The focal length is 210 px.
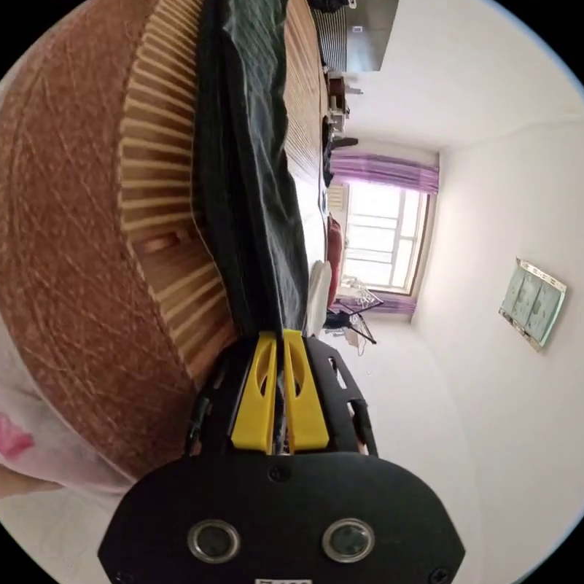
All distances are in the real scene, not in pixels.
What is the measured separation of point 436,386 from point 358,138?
15.988 ft

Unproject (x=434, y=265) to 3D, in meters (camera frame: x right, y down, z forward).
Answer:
(2.989, -0.620, 3.784)

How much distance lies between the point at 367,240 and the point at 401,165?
1.822 meters

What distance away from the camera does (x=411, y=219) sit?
13.377 feet

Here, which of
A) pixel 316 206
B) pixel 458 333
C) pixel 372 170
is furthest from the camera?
pixel 372 170

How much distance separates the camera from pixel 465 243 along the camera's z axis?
2779mm

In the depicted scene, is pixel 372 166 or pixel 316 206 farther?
pixel 372 166

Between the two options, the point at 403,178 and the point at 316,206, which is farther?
the point at 403,178

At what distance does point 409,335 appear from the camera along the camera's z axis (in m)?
4.076

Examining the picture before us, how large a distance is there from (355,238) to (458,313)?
8.666 ft

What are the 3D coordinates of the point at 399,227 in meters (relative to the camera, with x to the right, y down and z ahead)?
(2.393, -1.465, 4.210)

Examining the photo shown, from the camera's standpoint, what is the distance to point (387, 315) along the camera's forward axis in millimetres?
4678

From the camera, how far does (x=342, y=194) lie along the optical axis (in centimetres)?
410.1

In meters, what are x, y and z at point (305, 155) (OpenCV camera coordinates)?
(0.046, -0.448, 0.604)

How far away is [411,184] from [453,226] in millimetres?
1231

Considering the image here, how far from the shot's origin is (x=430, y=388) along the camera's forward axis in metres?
2.752

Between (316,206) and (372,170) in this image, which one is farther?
(372,170)

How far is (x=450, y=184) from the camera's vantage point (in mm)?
3069

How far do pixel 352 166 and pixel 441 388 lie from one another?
4.415 m

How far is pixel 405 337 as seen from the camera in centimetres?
403.1

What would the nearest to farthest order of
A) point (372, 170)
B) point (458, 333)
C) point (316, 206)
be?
point (316, 206) → point (458, 333) → point (372, 170)

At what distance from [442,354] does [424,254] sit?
2214mm

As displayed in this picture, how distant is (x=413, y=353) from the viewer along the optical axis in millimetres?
3543
